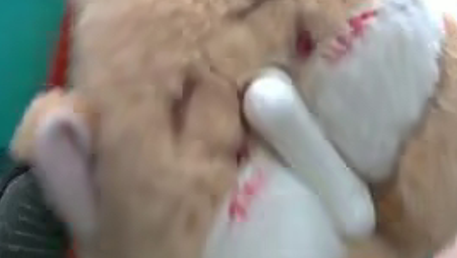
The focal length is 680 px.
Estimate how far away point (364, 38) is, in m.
0.087
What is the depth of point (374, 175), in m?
0.088
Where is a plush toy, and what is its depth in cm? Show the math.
Location: (266, 142)
Endpoints: (71, 58), (432, 255)
Apparent size = √((432 - 71)² + (255 - 58)²) = 411 px
True size ≈ 5.6 cm
Depth = focal length · true size / apparent size = 680 · 5.6 / 411 = 9.3 cm
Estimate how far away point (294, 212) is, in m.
0.084
